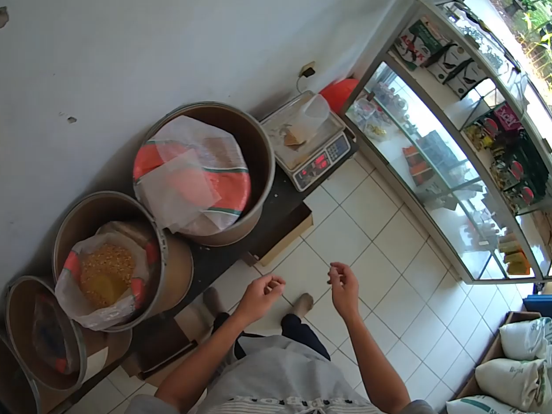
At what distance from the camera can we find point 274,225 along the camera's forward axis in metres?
1.209

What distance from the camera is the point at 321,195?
1533 mm

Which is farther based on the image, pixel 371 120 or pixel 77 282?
pixel 371 120

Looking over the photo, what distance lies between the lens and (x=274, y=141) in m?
1.071

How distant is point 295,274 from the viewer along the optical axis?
5.154 feet

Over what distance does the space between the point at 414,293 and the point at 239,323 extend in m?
1.419

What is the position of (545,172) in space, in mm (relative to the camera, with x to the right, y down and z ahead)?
(1187, -146, 736)

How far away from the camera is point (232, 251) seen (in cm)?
113.8

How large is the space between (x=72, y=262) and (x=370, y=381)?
0.806 metres

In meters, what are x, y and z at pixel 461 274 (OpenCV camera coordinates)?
(1.249, 0.477, 1.490)

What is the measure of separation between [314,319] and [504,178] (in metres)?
1.160

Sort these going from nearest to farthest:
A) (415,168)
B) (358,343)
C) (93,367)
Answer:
(358,343) → (93,367) → (415,168)

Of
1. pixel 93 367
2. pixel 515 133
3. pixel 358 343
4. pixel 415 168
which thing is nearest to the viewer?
pixel 358 343

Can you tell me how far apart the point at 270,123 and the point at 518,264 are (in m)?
1.612

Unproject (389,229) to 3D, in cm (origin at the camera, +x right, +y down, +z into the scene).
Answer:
(68.2, 14.0, 153.3)

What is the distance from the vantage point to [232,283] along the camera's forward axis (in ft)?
4.243

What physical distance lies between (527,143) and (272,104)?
116.0 cm

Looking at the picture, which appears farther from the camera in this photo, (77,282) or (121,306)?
(77,282)

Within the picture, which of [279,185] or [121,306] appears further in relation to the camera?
[279,185]

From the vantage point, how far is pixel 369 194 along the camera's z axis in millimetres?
1647

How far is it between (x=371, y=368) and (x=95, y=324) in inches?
24.93

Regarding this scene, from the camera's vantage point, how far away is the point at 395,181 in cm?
151.4

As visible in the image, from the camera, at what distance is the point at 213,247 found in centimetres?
105.9
